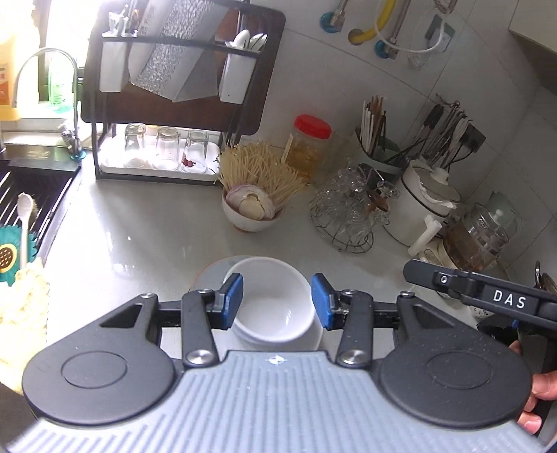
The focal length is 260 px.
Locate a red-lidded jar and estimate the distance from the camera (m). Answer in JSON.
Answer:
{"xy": [310, 146], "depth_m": 0.598}

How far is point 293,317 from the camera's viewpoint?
338mm

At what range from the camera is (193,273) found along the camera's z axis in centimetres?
38.9

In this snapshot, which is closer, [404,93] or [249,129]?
[249,129]

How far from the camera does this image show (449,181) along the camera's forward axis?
2.996ft

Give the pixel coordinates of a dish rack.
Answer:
[167,105]

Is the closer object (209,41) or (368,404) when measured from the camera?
(368,404)

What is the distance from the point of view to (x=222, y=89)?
1.354 feet

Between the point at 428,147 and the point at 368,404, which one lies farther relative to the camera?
the point at 428,147

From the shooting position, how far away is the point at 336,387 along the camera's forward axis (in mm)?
48

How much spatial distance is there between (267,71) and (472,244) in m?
0.63

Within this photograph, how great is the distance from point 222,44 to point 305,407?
46.1 cm

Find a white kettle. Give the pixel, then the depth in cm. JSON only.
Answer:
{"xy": [425, 206], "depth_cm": 56.5}

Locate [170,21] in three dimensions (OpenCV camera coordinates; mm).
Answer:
(-167, -305, 293)

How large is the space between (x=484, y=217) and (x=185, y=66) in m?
0.72

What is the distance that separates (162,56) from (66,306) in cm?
40.7

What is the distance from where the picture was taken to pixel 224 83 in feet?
1.33

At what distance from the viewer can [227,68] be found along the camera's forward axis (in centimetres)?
38.7

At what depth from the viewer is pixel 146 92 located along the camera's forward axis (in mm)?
420

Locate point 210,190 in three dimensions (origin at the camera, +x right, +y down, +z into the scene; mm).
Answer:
(-144, -60, 539)
